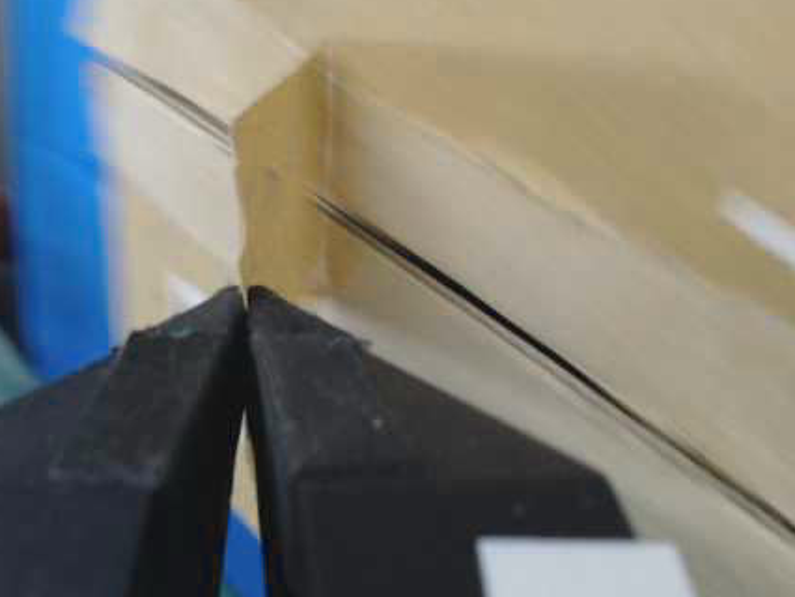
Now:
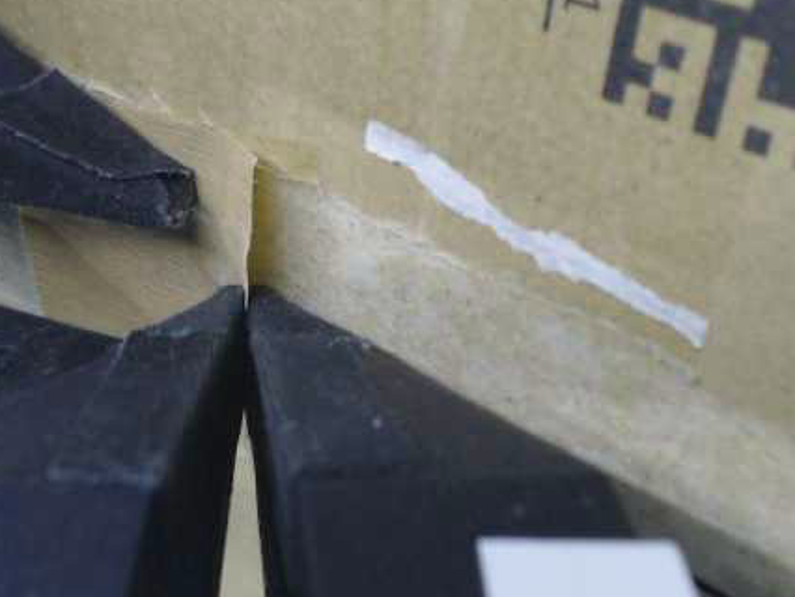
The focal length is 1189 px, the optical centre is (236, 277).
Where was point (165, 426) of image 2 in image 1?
on the gripper
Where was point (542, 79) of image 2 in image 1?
out of view
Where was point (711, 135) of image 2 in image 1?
out of view
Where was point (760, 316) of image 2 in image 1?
out of view
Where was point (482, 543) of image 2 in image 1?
on the gripper
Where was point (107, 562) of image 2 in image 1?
on the gripper
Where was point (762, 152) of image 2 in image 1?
out of view
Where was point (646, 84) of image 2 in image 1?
out of view
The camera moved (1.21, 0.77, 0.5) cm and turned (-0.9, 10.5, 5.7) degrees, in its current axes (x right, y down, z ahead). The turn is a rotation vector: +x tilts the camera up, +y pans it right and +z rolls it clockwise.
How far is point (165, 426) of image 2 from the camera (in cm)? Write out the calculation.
In image 1: it moves with the camera, so can't triangulate
Depth: about 8.9 cm
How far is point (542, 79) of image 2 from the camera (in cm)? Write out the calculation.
In image 1: out of view, so can't triangulate
Depth: about 11.9 cm
